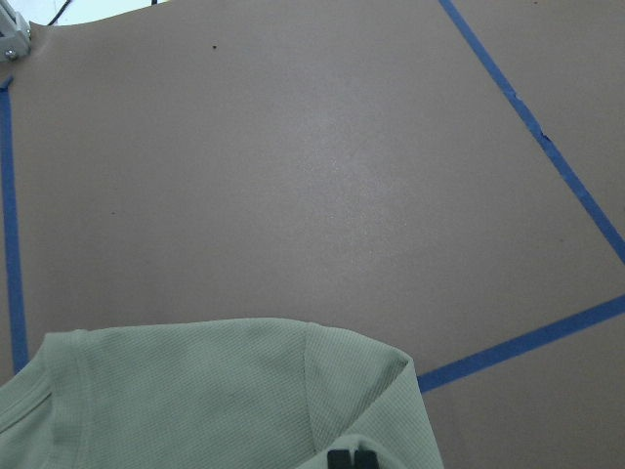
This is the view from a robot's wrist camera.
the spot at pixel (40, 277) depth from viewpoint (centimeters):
31.2
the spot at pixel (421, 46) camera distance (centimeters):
39.3
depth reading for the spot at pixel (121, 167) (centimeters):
35.0
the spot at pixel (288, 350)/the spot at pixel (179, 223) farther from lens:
spot at pixel (179, 223)
